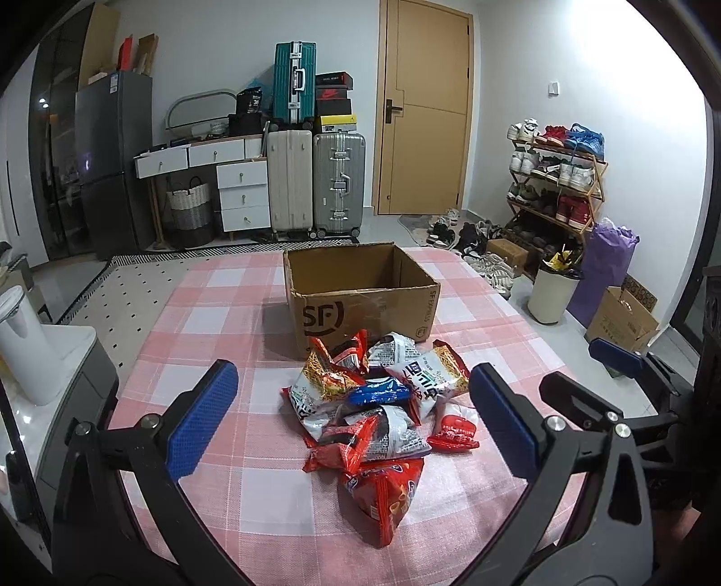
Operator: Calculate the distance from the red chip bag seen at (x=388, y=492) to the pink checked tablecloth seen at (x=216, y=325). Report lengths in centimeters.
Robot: About 48 cm
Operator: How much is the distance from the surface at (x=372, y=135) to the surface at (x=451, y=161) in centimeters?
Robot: About 108 cm
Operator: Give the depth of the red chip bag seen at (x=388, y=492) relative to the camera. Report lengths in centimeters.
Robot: About 21 cm
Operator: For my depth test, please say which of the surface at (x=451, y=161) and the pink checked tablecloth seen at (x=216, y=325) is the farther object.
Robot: The surface at (x=451, y=161)
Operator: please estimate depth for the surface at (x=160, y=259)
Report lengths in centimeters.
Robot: About 212 cm
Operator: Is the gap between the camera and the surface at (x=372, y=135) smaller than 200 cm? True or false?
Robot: False
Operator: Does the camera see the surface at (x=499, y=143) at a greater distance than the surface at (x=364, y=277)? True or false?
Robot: True
